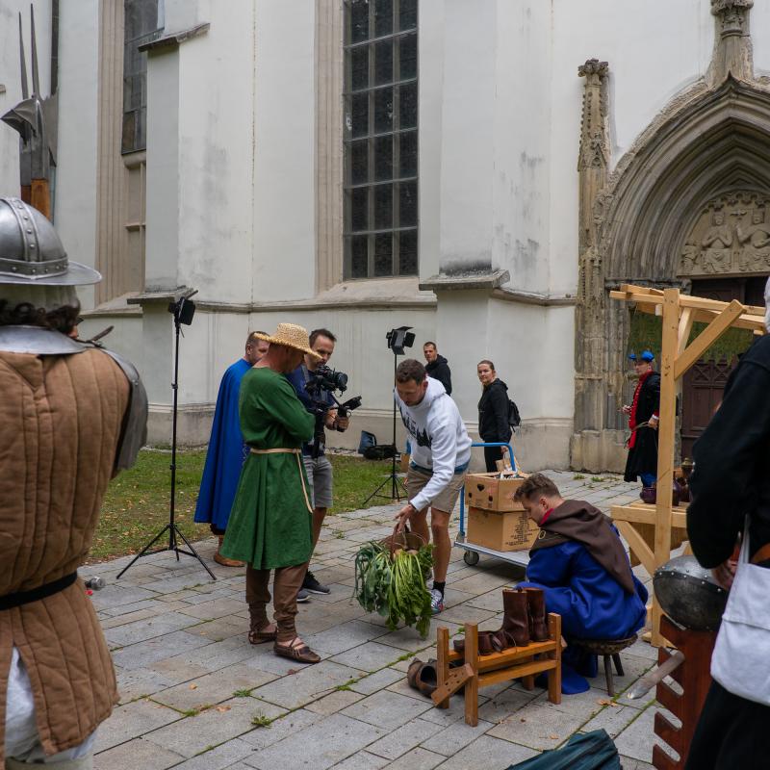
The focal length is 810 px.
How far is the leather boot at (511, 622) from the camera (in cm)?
397.9
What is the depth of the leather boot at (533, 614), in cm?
402.7
